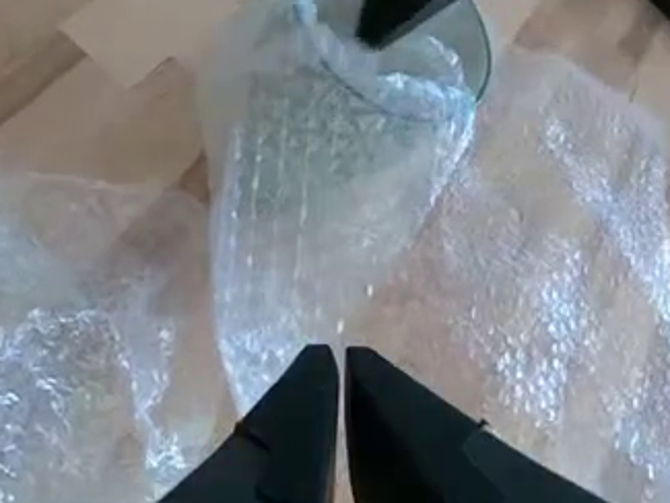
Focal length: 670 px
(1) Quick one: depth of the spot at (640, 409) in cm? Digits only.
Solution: 38.9
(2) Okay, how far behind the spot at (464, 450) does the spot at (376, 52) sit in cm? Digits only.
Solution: 17.0
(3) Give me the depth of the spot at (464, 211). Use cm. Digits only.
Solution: 37.6
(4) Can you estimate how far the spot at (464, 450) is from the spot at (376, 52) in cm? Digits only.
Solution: 19.3
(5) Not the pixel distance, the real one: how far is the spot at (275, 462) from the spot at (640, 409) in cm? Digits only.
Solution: 37.5
